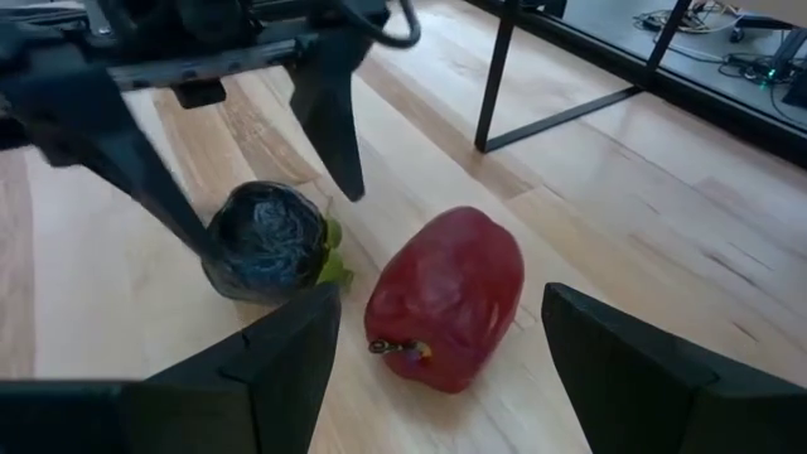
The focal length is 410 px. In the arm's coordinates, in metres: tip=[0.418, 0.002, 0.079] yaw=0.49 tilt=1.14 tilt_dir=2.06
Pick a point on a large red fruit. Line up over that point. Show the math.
Large red fruit: at (449, 296)
Going straight down, the gripper lands at: (430, 429)
Gap right in the picture ≈ 0.006 m
Gap up in the picture ≈ 0.031 m
Picture right, in the arm's axes = (cos(yaw), sin(yaw)) = (cos(0.49), sin(0.49)) = (0.882, 0.471)
Picture up, in the arm's axes = (-sin(yaw), cos(yaw)) = (-0.471, 0.882)
Move = gap right · picture right + gap up · picture up = 0.006 · (0.882, 0.471) + 0.031 · (-0.471, 0.882) = (-0.009, 0.030) m
Target = tip + move = (0.418, 0.002) + (-0.009, 0.030) = (0.409, 0.032) m
Distance to move = √((-0.009)² + 0.030²) = 0.031 m
Lined up before the move (within 0.02 m)? 0.031 ≥ 0.02, so no
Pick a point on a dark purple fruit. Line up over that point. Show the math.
Dark purple fruit: at (264, 240)
Going straight down, the gripper lands at: (430, 429)
Gap right in the picture ≈ -0.072 m
Gap up in the picture ≈ 0.060 m
Picture right, in the arm's axes = (cos(yaw), sin(yaw)) = (cos(0.49), sin(0.49)) = (0.882, 0.471)
Picture up, in the arm's axes = (-sin(yaw), cos(yaw)) = (-0.471, 0.882)
Move = gap right · picture right + gap up · picture up = -0.072 · (0.882, 0.471) + 0.060 · (-0.471, 0.882) = (-0.092, 0.019) m
Target = tip + move = (0.418, 0.002) + (-0.092, 0.019) = (0.326, 0.021) m
Distance to move = √((-0.092)² + 0.019²) = 0.094 m
Lined up before the move (within 0.02 m)? 0.094 ≥ 0.02, so no
